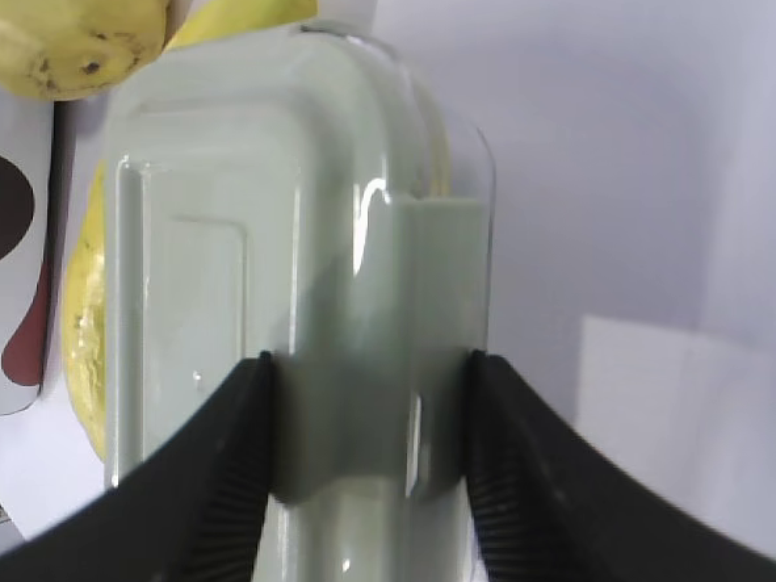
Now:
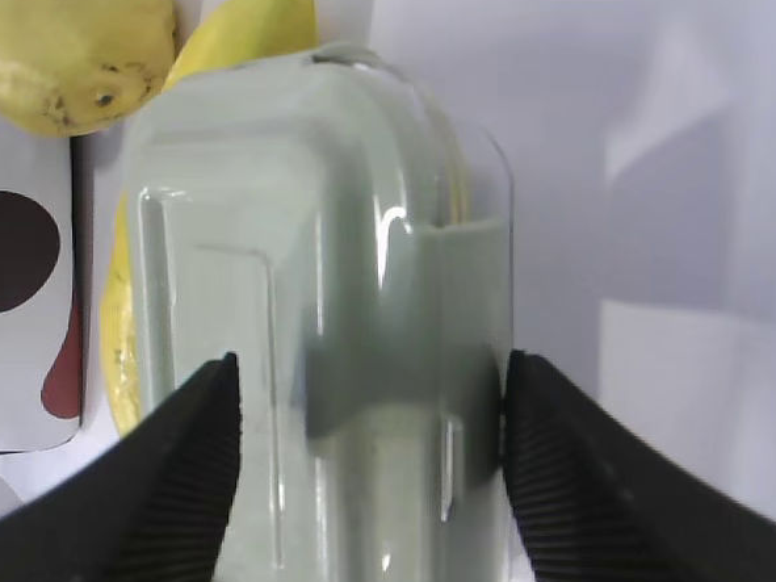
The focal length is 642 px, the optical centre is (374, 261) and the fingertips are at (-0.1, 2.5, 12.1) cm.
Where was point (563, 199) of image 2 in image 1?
[547, 202]
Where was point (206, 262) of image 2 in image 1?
[182, 232]
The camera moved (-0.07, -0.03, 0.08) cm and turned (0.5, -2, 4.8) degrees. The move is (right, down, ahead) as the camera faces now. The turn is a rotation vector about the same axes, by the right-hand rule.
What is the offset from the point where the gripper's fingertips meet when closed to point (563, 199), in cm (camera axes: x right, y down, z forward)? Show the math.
Match in image 1: (547, 202)
Lens distortion: small
Corrected for the turn = (547, 202) rotated by (-0.5, 2, -4.8) degrees = (566, 192)
Parallax in y = 192 - 199 = -7 px, too small to triangulate
Estimated depth ≈ 14.5 cm
Right of the camera = (x - centre x) × depth / focal length = (563 - 374) × 14.5 / 642 = 4.3 cm
Down from the camera = (y - centre y) × depth / focal length = (199 - 261) × 14.5 / 642 = -1.4 cm
Offset = (right, down, depth) - fingertips = (4.3, -1.4, 14.5) - (-0.1, 2.5, 12.1) = (4.4, -3.9, 2.4) cm
Between the fingers? no
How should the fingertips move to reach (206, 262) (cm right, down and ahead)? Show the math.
Match in image 1: (182, 232)
Lens distortion: small
Corrected for the turn = (182, 232) rotated by (-0.5, 2, -4.8) degrees = (205, 253)
Parallax in y = 253 - 262 = -9 px, too small to triangulate
Estimated depth ≈ 13.0 cm
Right of the camera = (x - centre x) × depth / focal length = (206 - 374) × 13.0 / 642 = -3.4 cm
Down from the camera = (y - centre y) × depth / focal length = (262 - 261) × 13.0 / 642 = 0.0 cm
Offset = (right, down, depth) - fingertips = (-3.4, 0.0, 13.0) - (-0.1, 2.5, 12.1) = (-3.3, -2.5, 0.9) cm
Between the fingers? no
